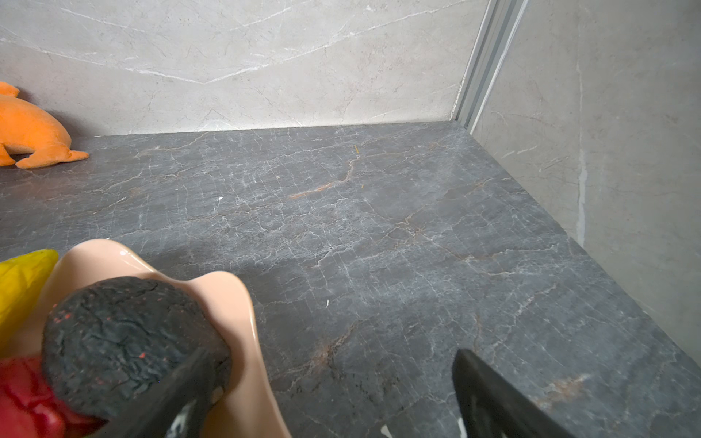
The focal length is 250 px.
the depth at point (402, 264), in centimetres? 23.0 cm
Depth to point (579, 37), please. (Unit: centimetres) 28.2 cm
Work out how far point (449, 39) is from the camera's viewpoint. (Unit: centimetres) 38.8 cm
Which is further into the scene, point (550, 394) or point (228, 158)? point (228, 158)
